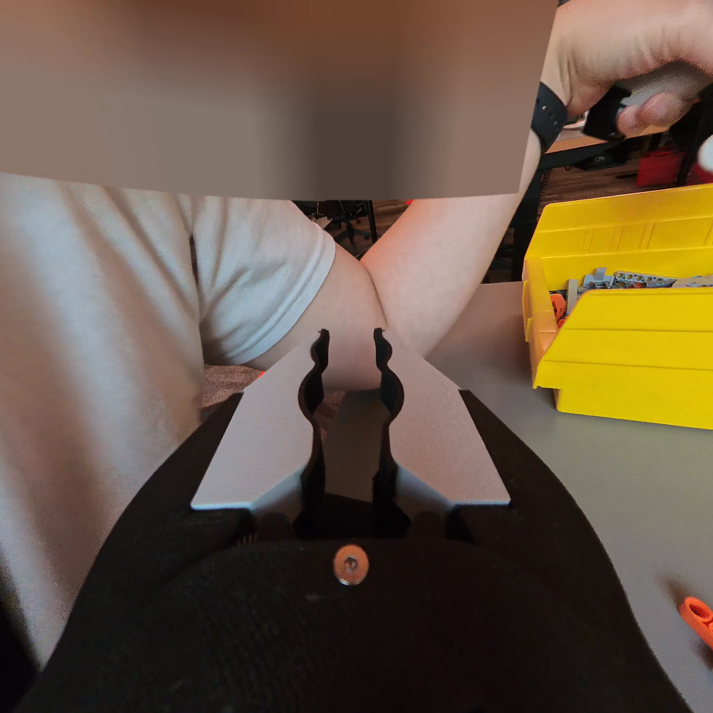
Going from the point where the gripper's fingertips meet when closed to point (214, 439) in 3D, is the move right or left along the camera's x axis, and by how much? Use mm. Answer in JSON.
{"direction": "left", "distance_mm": 36}

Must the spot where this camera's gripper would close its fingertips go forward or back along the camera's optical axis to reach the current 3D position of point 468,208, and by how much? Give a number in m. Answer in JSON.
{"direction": "forward", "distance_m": 0.056}

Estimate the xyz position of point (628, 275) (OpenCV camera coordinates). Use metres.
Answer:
(0.276, -0.082, 0.303)

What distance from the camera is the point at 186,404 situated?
18.0 centimetres

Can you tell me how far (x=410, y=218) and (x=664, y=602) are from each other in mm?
254

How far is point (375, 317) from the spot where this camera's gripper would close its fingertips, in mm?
85

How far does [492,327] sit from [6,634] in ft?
1.24

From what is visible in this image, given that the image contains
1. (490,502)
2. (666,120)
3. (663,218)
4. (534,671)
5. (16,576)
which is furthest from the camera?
(663,218)

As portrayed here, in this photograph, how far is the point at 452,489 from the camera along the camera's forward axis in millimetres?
66

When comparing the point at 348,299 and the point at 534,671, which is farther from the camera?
the point at 348,299

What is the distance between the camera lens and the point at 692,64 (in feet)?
0.54

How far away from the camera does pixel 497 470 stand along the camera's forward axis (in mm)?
70

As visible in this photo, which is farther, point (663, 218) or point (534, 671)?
point (663, 218)

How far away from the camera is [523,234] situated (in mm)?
1345

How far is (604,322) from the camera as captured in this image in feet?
0.54

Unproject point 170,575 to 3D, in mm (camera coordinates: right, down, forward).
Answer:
(-33, 38, 52)

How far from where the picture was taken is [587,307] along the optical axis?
0.16 meters

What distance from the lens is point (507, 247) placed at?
6.879 ft

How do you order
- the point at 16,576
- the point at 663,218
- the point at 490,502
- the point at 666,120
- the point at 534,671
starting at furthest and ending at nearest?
the point at 663,218, the point at 666,120, the point at 16,576, the point at 490,502, the point at 534,671

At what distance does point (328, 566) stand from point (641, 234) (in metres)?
0.40

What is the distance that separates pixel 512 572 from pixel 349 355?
187 mm

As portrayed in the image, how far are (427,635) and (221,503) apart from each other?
0.147 ft

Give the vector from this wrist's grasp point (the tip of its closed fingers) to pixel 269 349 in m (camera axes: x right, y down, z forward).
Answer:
(-0.063, 0.008, 0.068)

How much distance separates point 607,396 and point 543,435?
0.152 ft

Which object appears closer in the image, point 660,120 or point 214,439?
point 214,439

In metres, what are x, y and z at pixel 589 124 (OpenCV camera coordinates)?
(0.166, -0.165, 0.213)

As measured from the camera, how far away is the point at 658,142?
324.4cm
